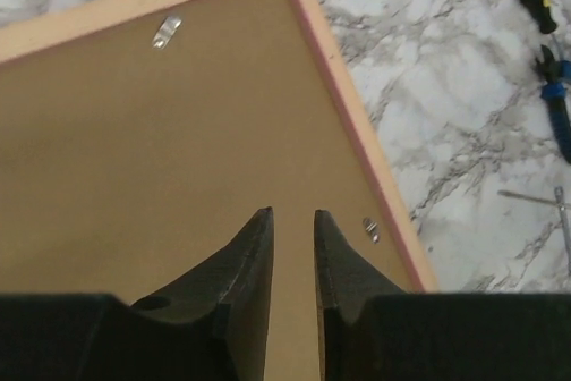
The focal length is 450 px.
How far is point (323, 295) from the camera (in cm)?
8.1
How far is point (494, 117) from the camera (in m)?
0.46
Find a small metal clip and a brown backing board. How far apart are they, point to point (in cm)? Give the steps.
Small metal clip: pixel (172, 22), depth ~ 26.2 cm
Brown backing board: pixel (110, 158), depth ~ 24.1 cm
Gap across the image ~ 8.5 cm
Depth gap = 26.2 - 24.1 = 2.1 cm
Straight-line distance = sqrt(gap across the image**2 + depth gap**2) = sqrt(8.5**2 + 2.1**2) = 8.8 cm
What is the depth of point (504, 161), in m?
0.47
